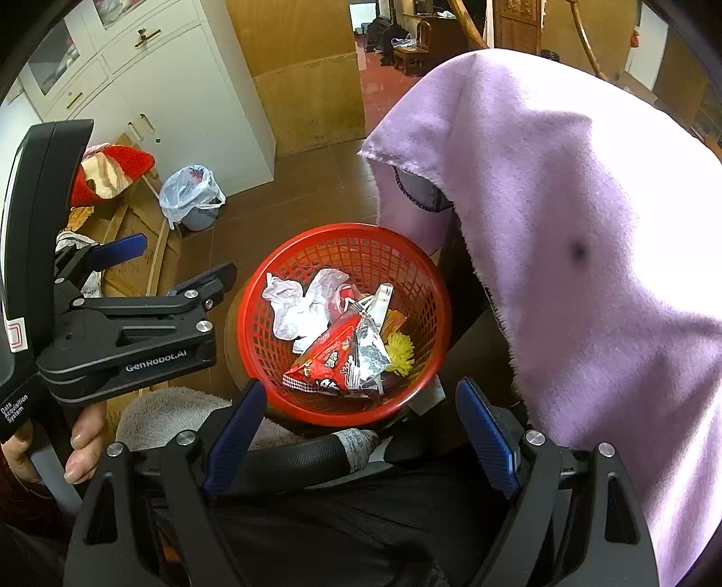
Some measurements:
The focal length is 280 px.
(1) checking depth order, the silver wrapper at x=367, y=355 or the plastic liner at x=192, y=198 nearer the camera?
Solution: The silver wrapper
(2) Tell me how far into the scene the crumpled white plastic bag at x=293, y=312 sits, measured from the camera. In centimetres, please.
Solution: Approx. 30.5 cm
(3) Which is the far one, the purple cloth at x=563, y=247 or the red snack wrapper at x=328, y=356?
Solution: The red snack wrapper
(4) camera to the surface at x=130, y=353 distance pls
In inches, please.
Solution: Approx. 2.9 in
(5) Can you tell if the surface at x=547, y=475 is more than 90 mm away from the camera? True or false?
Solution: False
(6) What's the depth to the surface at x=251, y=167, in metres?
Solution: Approx. 1.052 m
